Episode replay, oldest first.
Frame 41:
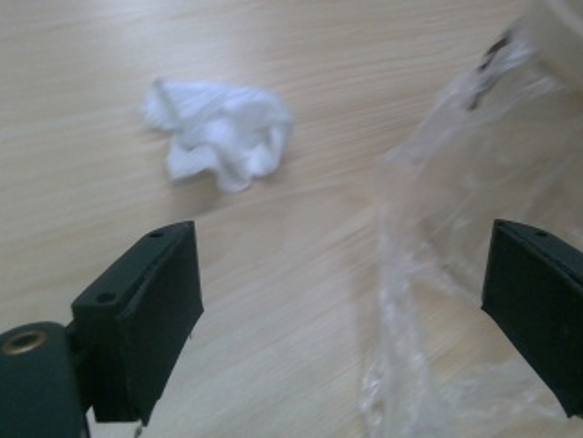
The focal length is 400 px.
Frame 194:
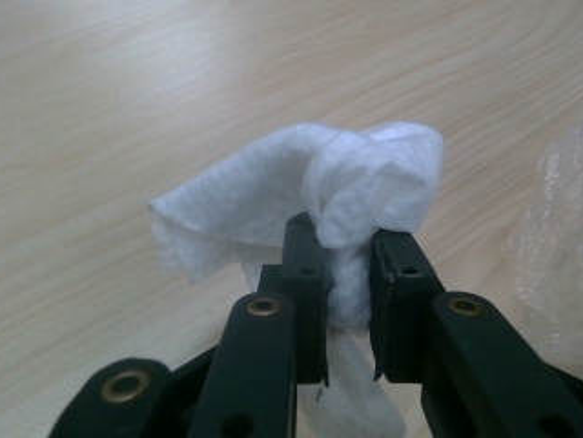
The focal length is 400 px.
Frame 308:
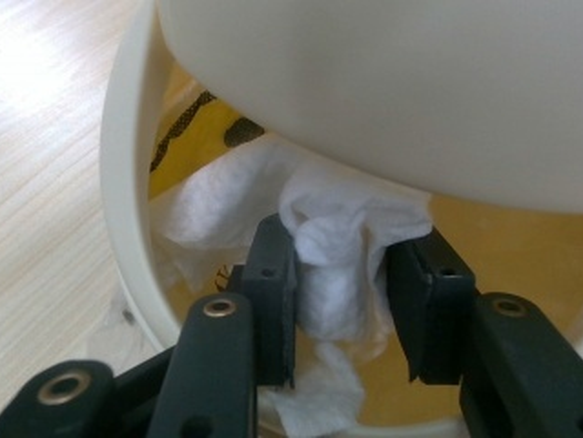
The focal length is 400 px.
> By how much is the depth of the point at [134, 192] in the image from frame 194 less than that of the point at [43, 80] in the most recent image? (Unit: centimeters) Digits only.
11.2
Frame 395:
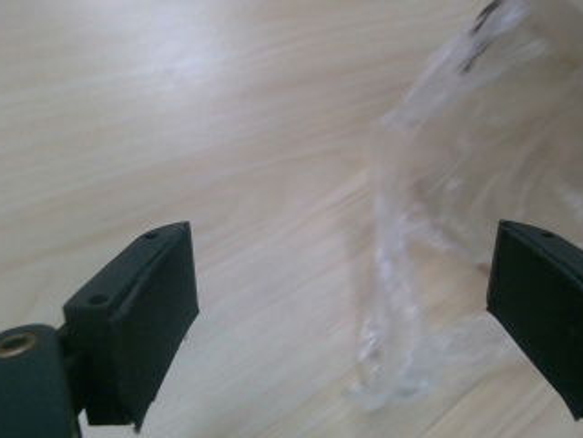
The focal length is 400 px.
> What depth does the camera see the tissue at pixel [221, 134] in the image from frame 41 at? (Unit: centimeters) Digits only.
22.2
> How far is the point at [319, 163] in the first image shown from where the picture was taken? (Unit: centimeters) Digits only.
25.9
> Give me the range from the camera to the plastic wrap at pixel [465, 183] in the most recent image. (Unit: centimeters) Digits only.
24.9
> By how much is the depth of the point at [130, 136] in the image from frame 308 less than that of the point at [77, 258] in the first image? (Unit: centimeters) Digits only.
11.2
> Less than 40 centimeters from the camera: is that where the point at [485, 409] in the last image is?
Yes
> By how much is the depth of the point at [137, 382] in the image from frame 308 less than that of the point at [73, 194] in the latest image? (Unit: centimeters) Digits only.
15.1
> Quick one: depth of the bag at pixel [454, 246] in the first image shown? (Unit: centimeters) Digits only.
21.3
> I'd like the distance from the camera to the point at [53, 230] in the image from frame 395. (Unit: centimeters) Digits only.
20.2
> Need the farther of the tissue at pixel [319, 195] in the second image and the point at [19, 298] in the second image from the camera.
point at [19, 298] in the second image
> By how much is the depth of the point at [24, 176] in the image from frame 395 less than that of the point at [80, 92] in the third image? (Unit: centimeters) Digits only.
8.0
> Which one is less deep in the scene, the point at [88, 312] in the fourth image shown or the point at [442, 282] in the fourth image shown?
point at [88, 312] in the fourth image shown
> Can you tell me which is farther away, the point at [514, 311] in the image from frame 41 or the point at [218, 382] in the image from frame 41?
point at [218, 382] in the image from frame 41
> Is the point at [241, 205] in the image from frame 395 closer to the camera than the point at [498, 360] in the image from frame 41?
No
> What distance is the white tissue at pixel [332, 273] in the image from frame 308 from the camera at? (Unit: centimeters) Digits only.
9.0
